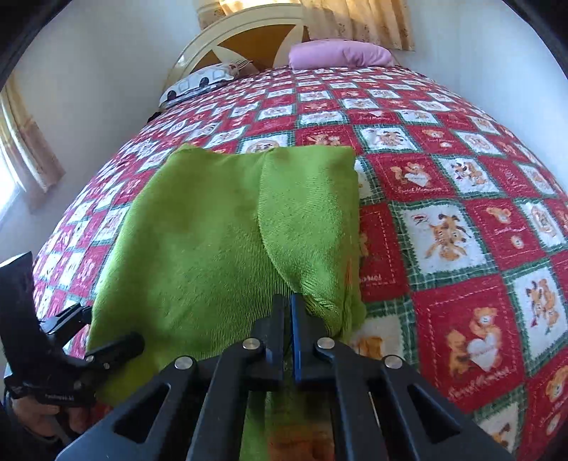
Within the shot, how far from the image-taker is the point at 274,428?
8.5 cm

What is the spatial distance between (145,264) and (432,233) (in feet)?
0.76

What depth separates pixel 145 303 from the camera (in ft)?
0.43

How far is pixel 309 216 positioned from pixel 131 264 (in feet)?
0.45

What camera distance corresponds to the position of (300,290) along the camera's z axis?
0.395 feet

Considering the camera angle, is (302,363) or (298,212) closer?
(302,363)

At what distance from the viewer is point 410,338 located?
107 millimetres

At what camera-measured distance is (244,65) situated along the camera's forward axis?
1.07 meters

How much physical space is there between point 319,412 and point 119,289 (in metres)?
0.16

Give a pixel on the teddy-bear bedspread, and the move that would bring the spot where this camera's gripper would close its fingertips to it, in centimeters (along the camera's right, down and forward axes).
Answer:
(443, 177), offset (18.4, -11.4, 6.7)

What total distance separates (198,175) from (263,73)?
1.26 metres

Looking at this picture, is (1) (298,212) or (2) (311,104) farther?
(2) (311,104)

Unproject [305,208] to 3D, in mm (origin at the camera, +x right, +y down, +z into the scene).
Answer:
(13, -24, 145)

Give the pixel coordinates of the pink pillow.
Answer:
(337, 55)

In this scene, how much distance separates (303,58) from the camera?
0.77 metres

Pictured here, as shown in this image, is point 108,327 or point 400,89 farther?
point 400,89

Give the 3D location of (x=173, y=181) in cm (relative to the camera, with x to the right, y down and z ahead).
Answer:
(-11.3, -6.4, 19.4)

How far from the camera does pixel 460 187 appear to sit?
7.25 inches

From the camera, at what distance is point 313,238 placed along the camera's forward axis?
129 millimetres
